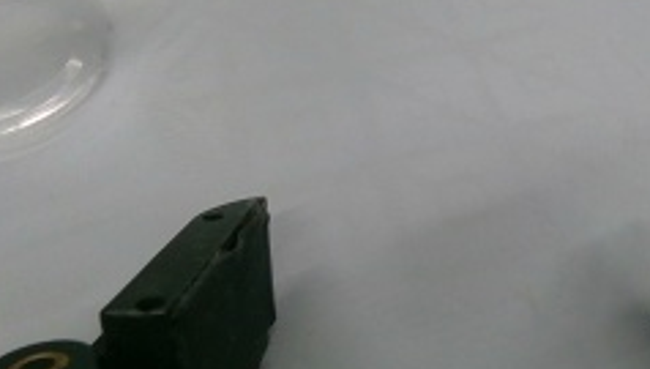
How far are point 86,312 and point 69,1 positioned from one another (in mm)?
84

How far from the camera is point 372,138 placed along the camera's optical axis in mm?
128

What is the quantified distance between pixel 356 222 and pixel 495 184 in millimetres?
30

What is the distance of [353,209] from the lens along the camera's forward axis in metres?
0.12

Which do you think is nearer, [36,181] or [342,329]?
[342,329]

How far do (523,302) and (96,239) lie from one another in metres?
0.08

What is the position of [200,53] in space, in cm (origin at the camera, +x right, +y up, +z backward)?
(-2.9, 3.1, -14.6)

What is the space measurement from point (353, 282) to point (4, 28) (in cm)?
10.8

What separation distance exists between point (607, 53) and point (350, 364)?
3.66 inches

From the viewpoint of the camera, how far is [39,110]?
142 mm

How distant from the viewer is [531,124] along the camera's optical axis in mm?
125

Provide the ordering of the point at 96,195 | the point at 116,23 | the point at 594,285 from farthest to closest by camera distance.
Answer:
the point at 116,23, the point at 96,195, the point at 594,285

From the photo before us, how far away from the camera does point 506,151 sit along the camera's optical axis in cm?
12.2

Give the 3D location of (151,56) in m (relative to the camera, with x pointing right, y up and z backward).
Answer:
(-0.040, 0.030, -0.147)

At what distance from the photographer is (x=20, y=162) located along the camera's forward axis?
0.445ft

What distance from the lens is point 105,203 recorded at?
0.13 meters

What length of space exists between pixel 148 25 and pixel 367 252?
82 mm

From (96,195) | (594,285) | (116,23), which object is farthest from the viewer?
(116,23)

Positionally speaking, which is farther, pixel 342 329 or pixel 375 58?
pixel 375 58

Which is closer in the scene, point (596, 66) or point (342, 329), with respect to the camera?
point (342, 329)

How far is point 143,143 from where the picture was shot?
134 millimetres

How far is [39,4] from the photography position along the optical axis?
0.16 meters

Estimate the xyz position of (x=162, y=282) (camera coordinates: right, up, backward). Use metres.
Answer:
(-0.018, -0.011, -0.071)
